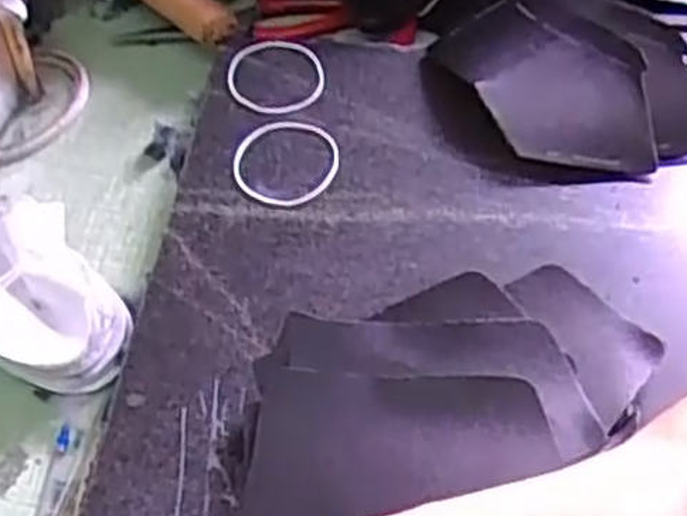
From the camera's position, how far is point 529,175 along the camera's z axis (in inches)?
18.57

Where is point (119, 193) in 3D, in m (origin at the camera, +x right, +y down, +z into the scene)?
(-0.120, -0.034, 0.518)

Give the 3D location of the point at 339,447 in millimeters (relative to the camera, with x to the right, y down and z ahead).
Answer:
(-2, 71, 359)

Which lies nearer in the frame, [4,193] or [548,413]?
[548,413]

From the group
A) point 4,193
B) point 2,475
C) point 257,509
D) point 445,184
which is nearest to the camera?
point 257,509

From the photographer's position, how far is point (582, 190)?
465mm

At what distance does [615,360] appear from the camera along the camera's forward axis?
1.257 ft

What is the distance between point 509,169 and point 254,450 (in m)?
0.196

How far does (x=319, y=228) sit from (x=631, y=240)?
14.3 centimetres

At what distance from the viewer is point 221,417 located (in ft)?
1.286

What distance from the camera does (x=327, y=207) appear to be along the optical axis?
18.36 inches

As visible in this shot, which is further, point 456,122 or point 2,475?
point 456,122

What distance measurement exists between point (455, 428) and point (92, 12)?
1.349 feet

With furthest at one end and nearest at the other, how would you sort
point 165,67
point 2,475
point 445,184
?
point 165,67 → point 445,184 → point 2,475

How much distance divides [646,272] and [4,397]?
29.3cm

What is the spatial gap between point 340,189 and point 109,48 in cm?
21.7

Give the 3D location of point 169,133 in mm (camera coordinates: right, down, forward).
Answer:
(-96, -68, 532)

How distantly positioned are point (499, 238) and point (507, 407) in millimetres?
103

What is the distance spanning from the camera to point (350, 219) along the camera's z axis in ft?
1.517

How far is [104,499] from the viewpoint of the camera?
1.216 feet

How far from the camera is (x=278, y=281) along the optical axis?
43.7 centimetres

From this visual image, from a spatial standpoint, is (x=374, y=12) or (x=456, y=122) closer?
(x=456, y=122)

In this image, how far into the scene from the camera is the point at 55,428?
420 mm
